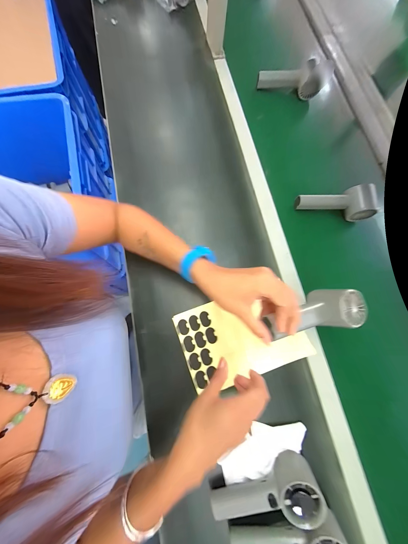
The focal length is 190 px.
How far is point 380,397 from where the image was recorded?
1.812ft

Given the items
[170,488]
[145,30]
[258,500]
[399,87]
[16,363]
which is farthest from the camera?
[399,87]

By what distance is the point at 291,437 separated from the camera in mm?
313

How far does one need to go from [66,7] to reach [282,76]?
917 millimetres

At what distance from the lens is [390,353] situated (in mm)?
606

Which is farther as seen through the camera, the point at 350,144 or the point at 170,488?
the point at 350,144

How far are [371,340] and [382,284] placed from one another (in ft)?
0.676

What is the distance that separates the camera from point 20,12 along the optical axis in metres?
0.737

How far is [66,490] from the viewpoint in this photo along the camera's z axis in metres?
0.153

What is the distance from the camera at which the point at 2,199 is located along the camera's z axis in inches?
6.70

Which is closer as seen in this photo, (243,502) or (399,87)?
(243,502)

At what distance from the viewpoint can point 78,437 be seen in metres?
0.174

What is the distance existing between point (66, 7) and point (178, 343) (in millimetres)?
1289

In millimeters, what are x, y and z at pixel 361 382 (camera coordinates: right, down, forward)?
(491, 344, 598)

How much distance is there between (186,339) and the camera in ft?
1.188

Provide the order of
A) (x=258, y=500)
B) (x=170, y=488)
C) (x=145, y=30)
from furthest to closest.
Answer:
(x=145, y=30), (x=258, y=500), (x=170, y=488)

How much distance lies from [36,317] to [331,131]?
156.8 cm

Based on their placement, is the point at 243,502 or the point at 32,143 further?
the point at 32,143

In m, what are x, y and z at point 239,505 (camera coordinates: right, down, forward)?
(0.053, 0.348, 0.286)

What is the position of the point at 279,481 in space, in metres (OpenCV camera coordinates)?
(0.111, 0.309, 0.284)

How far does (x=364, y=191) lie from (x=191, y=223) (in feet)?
1.173

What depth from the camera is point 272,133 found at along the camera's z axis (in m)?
0.519

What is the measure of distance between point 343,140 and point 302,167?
0.552 metres
